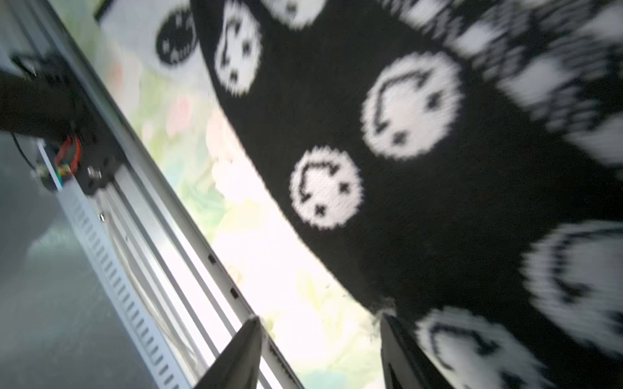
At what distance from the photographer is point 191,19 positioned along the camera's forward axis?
219 mm

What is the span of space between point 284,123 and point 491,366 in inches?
8.57

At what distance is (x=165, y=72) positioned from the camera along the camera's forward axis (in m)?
0.231

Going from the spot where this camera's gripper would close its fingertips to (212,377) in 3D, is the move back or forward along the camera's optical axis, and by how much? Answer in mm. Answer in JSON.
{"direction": "back", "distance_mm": 32}

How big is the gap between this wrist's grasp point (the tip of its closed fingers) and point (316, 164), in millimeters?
114

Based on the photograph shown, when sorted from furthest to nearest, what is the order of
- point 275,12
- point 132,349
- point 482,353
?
point 132,349 > point 275,12 > point 482,353

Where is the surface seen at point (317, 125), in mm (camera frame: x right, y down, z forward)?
(4, -56, 176)

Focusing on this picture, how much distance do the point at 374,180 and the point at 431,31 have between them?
100mm

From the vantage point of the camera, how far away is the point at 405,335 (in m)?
0.079

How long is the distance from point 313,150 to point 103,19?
1.024 feet

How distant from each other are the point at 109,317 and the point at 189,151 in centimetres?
21.4

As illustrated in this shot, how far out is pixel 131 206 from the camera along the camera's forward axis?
0.248m

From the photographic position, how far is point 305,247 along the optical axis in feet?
0.602

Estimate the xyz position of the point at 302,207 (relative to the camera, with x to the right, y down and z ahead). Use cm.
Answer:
(-0.8, 0.6, 18.3)

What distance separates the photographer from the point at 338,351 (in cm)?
17.6

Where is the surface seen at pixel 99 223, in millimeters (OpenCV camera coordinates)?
(-258, 27, 264)

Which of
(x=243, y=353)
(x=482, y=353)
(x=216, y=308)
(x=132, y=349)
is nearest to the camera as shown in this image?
(x=243, y=353)

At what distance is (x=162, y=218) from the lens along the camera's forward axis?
235mm

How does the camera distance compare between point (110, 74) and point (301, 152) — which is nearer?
point (301, 152)

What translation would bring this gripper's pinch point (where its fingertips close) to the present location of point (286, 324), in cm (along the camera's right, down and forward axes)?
(-2.3, 5.0, 9.5)

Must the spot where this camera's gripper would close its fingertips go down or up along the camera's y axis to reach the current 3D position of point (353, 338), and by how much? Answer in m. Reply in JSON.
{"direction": "down", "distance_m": 0.052}

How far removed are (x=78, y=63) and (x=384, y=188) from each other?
398 millimetres

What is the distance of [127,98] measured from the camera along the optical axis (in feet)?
0.820

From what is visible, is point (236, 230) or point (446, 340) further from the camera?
point (236, 230)

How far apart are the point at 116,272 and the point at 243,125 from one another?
0.225 m

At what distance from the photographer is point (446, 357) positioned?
14.9 cm

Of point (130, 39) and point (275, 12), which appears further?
point (130, 39)
